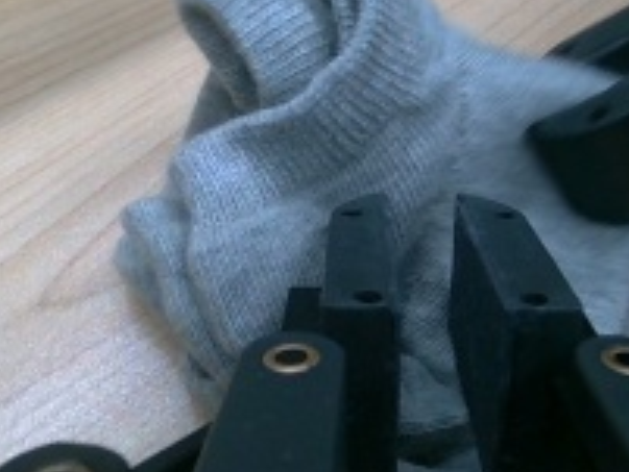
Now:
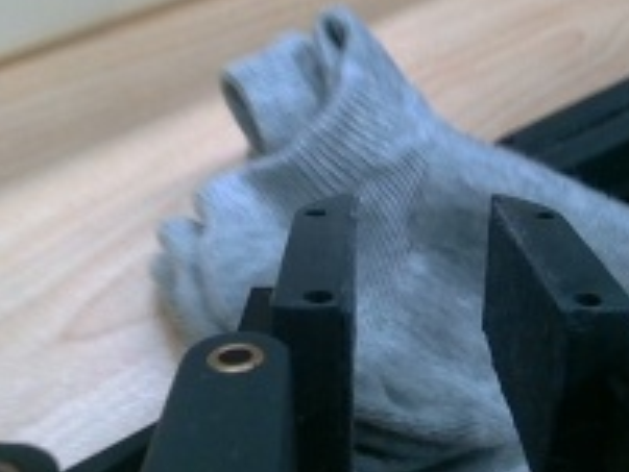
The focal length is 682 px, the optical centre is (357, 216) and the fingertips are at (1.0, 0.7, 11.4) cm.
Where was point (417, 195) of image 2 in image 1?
[455, 135]
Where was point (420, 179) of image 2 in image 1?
[458, 116]
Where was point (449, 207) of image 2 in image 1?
[496, 147]
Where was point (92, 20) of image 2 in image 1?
out of view
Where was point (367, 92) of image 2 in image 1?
[390, 11]
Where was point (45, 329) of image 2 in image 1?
[20, 295]
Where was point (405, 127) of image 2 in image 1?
[431, 52]
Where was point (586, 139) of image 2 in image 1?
out of view
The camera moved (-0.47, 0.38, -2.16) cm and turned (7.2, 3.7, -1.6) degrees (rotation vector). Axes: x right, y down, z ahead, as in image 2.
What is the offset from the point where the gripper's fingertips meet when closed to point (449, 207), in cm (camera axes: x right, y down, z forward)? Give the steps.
Same point in image 1: (496, 147)
Lens distortion: small
Corrected for the turn = (496, 147) rotated by (-7.2, -3.7, 1.6) degrees = (451, 236)
Disparity in y = 236 - 207 = 29 px
Pixels from centre = 236 - 216 = 20 px
Depth = (focal length * move down - pixels from centre * move ahead) / disparity = (682 * 0.38 - 20 * (-2.16)) / 29 = (259.16 - (-43.2)) / 29 = 302.36 / 29 = 10.4 cm
Right of the camera = (x - centre x) * depth / focal length = (449 - 357) * 10.4 / 682 = 1.4 cm
Down from the camera = (y - centre y) * depth / focal length = (207 - 216) * 10.4 / 682 = -0.1 cm
From the fingertips = (right, down, depth) - fingertips = (1.4, -0.1, 10.4) - (1.0, 0.7, 11.4) = (0.4, -0.8, -1.0) cm
If I closed now, would that point be between the fingertips? maybe
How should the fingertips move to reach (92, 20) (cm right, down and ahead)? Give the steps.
Same point in image 1: out of view, so can't triangulate
Estimated depth ≈ 19.0 cm
Right of the camera = (x - centre x) * depth / focal length = (92 - 357) * 19.0 / 682 = -7.4 cm
Down from the camera = (y - centre y) * depth / focal length = (20 - 216) * 19.0 / 682 = -5.5 cm
From the fingertips = (right, down, depth) - fingertips = (-7.4, -5.5, 19.0) - (1.0, 0.7, 11.4) = (-8.4, -6.2, 7.6) cm
If I closed now, would that point be between the fingertips? no
